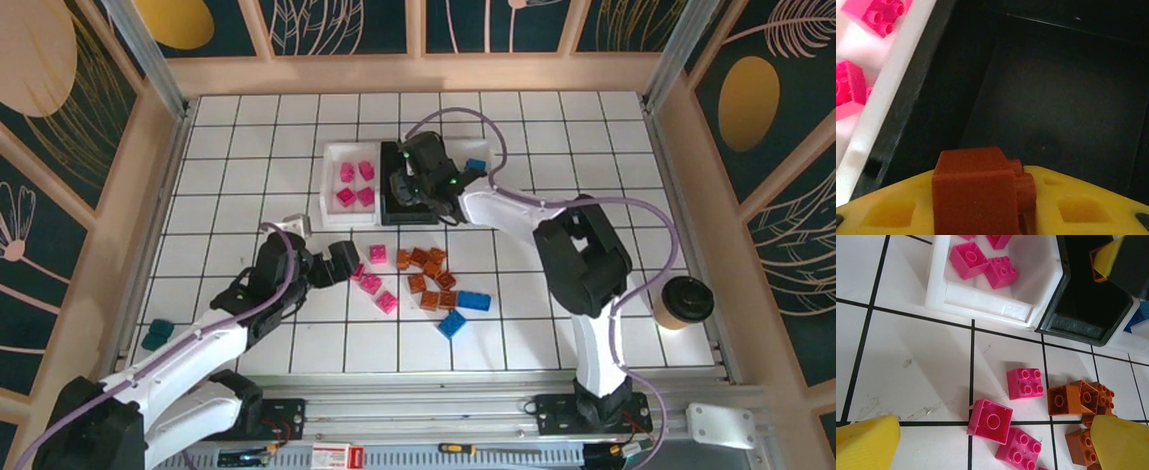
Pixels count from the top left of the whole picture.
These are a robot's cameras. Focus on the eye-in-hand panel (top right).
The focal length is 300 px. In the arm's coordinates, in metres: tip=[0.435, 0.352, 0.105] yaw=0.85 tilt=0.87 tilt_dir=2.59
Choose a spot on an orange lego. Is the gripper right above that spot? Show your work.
Orange lego: at (976, 199)
Where the gripper would land: (986, 183)
Gap right in the image ≈ 0.003 m
Gap up in the image ≈ -0.004 m
Image right, in the arm's axes = (cos(yaw), sin(yaw)) = (cos(0.85), sin(0.85)) = (0.660, 0.751)
Image up, in the arm's axes = (-sin(yaw), cos(yaw)) = (-0.751, 0.660)
Move = gap right · image right + gap up · image up = 0.003 · (0.660, 0.751) + (-0.004) · (-0.751, 0.660) = (0.005, 0.000) m
New position = tip + move = (0.435, 0.352) + (0.005, 0.000) = (0.440, 0.352) m
Length of the move = √(0.005² + 0.000²) = 0.005 m
Lined up (within 0.02 m)? 0.005 < 0.02, so yes
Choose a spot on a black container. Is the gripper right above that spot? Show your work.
Black container: at (1070, 93)
Where the gripper would land: (986, 183)
Gap right in the image ≈ 0.037 m
Gap up in the image ≈ 0.054 m
Image right, in the arm's axes = (cos(yaw), sin(yaw)) = (cos(0.85), sin(0.85)) = (0.660, 0.751)
Image up, in the arm's axes = (-sin(yaw), cos(yaw)) = (-0.751, 0.660)
Move = gap right · image right + gap up · image up = 0.037 · (0.660, 0.751) + 0.054 · (-0.751, 0.660) = (-0.016, 0.063) m
New position = tip + move = (0.435, 0.352) + (-0.016, 0.063) = (0.419, 0.415) m
Length of the move = √((-0.016)² + 0.063²) = 0.065 m
Lined up (within 0.02 m)? 0.065 ≥ 0.02, so no
